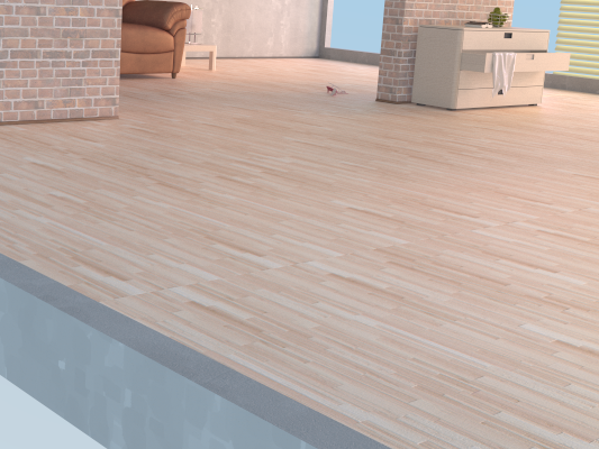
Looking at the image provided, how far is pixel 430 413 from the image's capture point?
2.08m

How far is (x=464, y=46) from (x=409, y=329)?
513 centimetres

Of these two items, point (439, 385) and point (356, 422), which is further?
point (439, 385)

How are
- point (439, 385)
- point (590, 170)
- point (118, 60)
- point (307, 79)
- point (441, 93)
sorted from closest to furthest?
point (439, 385) < point (590, 170) < point (118, 60) < point (441, 93) < point (307, 79)

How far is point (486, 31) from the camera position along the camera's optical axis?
7.52 meters

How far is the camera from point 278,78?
921 cm

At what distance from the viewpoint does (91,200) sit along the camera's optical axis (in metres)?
3.73

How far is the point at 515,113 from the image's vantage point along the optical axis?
7.55 m

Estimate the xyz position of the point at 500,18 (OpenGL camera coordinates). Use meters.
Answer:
(1.57, 1.62, -7.90)

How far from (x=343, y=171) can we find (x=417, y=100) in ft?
10.2

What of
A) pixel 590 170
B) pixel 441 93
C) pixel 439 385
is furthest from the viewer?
pixel 441 93

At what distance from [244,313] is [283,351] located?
0.27 meters

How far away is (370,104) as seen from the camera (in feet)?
24.7

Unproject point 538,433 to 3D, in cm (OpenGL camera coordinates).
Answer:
(47, -41, -203)

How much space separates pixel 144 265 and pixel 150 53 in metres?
5.61

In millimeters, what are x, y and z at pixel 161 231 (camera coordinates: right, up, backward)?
(-468, -25, -3350)

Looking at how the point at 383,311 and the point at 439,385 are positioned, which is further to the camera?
the point at 383,311

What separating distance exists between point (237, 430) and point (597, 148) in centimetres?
477

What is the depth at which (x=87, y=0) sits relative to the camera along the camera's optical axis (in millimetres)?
5568

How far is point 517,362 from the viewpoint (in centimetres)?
242

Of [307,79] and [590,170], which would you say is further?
[307,79]

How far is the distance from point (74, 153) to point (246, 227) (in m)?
1.51

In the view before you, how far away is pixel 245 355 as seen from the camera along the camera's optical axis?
90.9 inches
